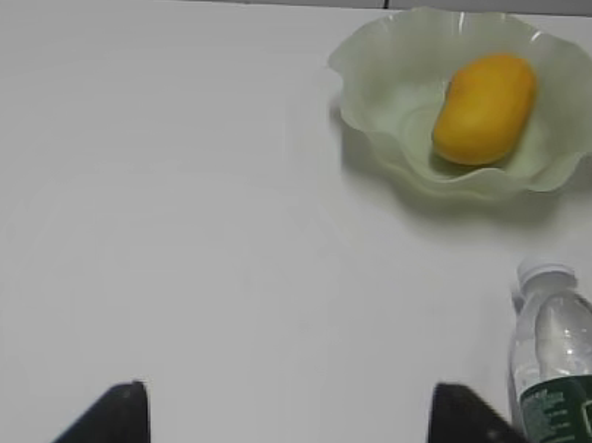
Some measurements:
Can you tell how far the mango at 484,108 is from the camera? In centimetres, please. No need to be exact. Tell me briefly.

Measured from the camera, the mango at 484,108 is 51cm away.

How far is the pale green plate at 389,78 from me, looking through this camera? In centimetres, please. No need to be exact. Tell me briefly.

The camera is separated from the pale green plate at 389,78 by 59cm.

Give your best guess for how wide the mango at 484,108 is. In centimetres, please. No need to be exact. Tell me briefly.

The mango at 484,108 is roughly 6cm across.

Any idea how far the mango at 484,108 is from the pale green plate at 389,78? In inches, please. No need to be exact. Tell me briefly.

The distance of the mango at 484,108 from the pale green plate at 389,78 is about 4in.

